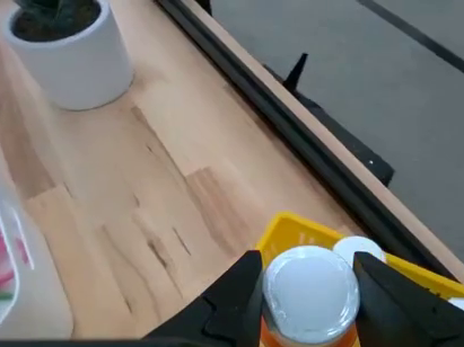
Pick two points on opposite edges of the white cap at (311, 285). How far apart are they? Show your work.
True size ≈ 2.5 cm
Opposite edges: (311, 246), (311, 344)
Size in the image = 344 - 246 = 98 px
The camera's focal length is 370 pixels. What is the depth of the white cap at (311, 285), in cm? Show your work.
Depth = focal length × true size / size in the image = 370 × 2.5 / 98 = 9.4 cm
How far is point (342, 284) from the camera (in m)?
0.094
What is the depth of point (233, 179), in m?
0.329
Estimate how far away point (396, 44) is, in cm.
180.0
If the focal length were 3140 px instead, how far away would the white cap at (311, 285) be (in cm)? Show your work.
Depth = focal length × true size / size in the image = 3140 × 2.5 / 98 = 80.1 cm
